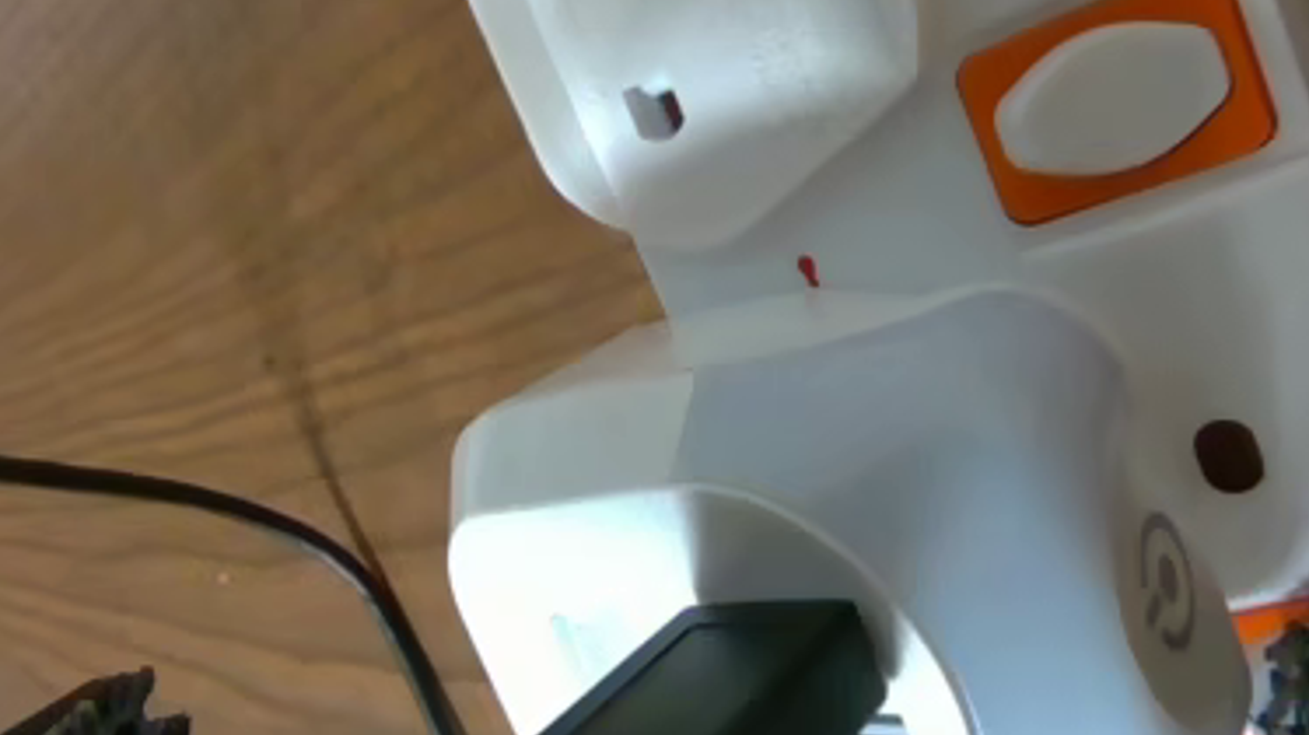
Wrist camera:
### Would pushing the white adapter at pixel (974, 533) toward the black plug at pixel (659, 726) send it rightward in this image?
no

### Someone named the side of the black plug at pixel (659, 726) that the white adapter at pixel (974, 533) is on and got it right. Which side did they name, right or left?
right

